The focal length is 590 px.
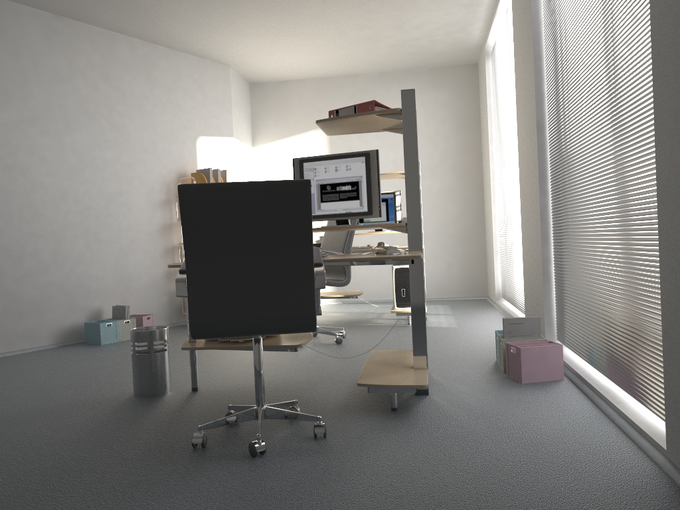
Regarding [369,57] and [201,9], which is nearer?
[201,9]

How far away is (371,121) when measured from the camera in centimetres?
322

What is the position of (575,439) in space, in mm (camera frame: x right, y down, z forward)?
(907, 712, 2269)

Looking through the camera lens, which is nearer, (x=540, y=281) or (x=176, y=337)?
(x=540, y=281)

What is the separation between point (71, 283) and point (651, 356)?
4801mm

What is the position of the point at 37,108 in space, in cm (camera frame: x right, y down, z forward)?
(-265, -128, 517)

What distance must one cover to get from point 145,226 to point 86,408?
323 centimetres

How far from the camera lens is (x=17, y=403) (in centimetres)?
327

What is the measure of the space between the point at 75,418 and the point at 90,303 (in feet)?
9.28

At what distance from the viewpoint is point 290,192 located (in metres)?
2.18

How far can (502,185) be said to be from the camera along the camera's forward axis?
6252 mm

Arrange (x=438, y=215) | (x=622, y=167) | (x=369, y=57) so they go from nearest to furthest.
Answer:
(x=622, y=167) < (x=369, y=57) < (x=438, y=215)

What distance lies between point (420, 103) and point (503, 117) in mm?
1847

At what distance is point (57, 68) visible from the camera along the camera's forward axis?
5.33 m

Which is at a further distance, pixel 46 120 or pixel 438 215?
pixel 438 215

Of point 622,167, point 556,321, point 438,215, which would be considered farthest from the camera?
point 438,215

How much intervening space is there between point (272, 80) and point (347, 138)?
1259mm

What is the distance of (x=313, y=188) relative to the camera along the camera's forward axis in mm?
3383

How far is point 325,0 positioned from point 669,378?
177 inches

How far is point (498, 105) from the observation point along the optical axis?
6200 mm

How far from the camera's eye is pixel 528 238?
14.5 feet

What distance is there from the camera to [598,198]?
112 inches

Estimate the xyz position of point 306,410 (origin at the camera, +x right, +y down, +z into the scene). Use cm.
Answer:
(-16, 75, 285)
